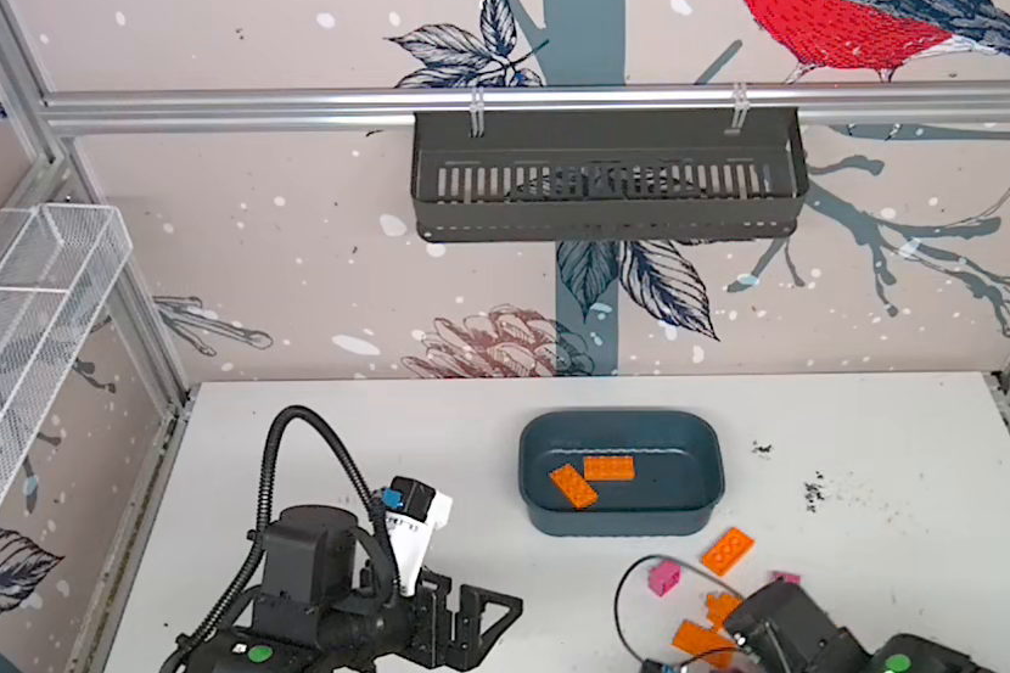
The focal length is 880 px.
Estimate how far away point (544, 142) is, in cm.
98.2
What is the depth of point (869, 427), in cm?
122.5
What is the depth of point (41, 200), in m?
0.946
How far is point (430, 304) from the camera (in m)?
1.192
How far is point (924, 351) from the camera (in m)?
1.256
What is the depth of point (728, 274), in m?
1.168
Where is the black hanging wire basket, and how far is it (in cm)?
(523, 175), 110.3 cm
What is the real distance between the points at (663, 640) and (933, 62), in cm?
70.1
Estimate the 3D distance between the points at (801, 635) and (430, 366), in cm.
77.9
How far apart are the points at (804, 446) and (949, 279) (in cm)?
29.0
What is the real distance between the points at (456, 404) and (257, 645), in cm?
69.8
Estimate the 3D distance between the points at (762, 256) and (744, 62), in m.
0.263
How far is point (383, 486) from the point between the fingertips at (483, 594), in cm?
15.1
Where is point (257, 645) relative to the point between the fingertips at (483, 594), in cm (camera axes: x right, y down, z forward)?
-13.7, 0.3, -20.7
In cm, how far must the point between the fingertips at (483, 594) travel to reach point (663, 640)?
28.5
